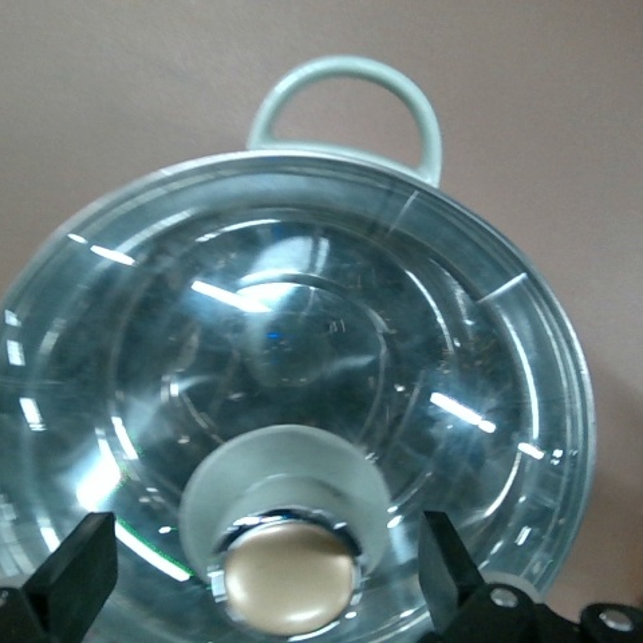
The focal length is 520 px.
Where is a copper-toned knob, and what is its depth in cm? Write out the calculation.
Location: (286, 580)
Edge pixels: (224, 566), (353, 589)
Apparent span = √((353 - 224)² + (589 - 566)²) = 131 px
Actual span ≈ 3.7 cm
Depth = focal length · actual span / apparent span = 520 · 3.7 / 131 = 14.7 cm
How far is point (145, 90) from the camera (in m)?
0.285
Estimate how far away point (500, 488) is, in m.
0.222
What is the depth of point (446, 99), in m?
0.296
